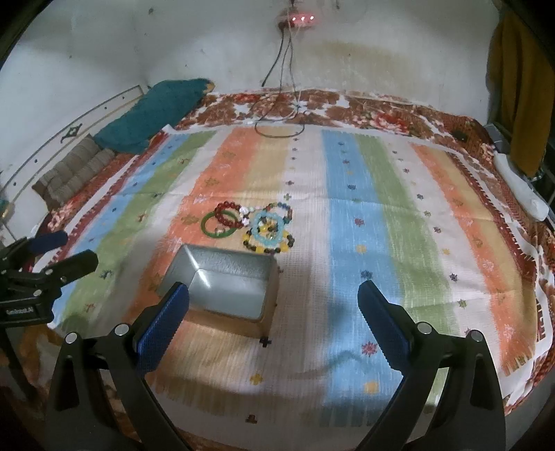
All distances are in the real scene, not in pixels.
The distance from the spot at (x=226, y=80) to the spot at (x=328, y=156) is 0.801 metres.
The depth of the spot at (x=328, y=156) is 0.557 metres.
From the spot at (x=108, y=322) to the spot at (x=284, y=79) it is 1.142 metres.
Behind the spot at (x=238, y=234), at a greater camera distance, sits the spot at (x=222, y=175), by 0.131 metres.
